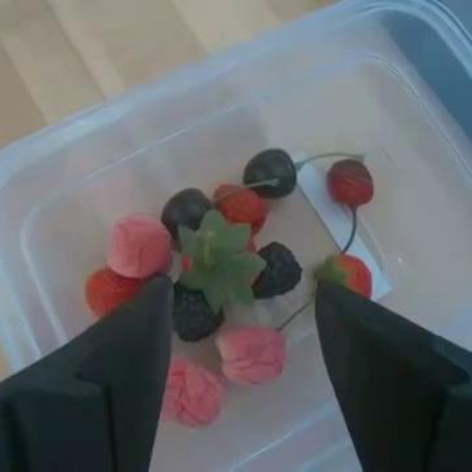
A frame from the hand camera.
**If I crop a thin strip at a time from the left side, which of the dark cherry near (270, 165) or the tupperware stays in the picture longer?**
the tupperware

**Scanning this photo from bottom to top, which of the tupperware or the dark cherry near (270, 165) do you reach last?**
the tupperware

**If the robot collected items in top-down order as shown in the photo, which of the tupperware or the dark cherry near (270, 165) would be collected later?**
the dark cherry

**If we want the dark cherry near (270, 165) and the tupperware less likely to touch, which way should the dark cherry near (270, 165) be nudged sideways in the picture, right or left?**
left

